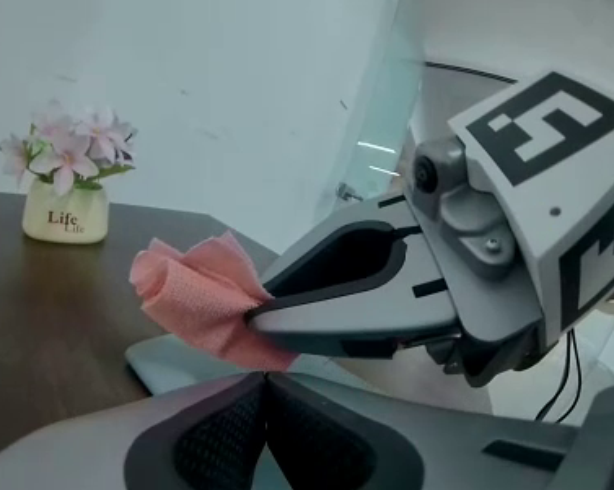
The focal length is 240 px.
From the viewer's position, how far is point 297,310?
12.1cm

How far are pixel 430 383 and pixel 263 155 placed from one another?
2.800 ft

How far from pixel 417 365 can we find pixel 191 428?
0.35 meters

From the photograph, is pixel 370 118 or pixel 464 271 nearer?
pixel 464 271

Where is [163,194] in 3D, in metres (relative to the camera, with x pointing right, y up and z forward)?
(-0.397, 0.147, 0.613)

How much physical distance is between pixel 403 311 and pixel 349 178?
1492mm

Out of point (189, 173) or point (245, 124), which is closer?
point (189, 173)

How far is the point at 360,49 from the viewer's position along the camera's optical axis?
46.00 inches

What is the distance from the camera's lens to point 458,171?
4.04 inches

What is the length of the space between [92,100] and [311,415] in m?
0.67

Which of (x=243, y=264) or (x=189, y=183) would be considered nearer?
(x=243, y=264)

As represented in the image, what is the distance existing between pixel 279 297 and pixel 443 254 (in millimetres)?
91

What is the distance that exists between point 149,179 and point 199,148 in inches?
7.06

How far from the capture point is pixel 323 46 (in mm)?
933

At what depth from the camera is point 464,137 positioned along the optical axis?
0.10 meters

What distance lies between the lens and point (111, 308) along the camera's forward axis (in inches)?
7.54

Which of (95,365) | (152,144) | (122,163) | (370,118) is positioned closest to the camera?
(95,365)

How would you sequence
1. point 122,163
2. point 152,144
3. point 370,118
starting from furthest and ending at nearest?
point 370,118 → point 152,144 → point 122,163

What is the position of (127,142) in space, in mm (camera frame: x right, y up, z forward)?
(-241, 146, 272)

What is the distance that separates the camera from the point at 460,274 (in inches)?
3.69

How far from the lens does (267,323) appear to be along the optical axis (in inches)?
4.87

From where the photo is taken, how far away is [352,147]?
1424 millimetres

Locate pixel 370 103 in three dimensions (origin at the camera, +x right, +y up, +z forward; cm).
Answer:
(41.2, 87.8, 143.2)
